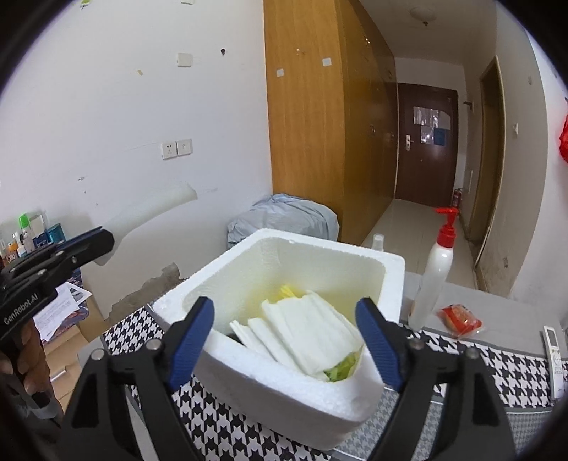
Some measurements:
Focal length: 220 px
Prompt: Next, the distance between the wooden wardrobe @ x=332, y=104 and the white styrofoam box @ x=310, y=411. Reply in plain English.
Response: Measured point to point, the wooden wardrobe @ x=332, y=104 and the white styrofoam box @ x=310, y=411 are 141.9cm apart.

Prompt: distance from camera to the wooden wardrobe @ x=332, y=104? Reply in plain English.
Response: Along the camera's viewing axis, the wooden wardrobe @ x=332, y=104 is 112.1cm out.

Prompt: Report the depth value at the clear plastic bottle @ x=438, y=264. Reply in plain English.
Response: The camera sees the clear plastic bottle @ x=438, y=264 at a depth of 23.9cm.

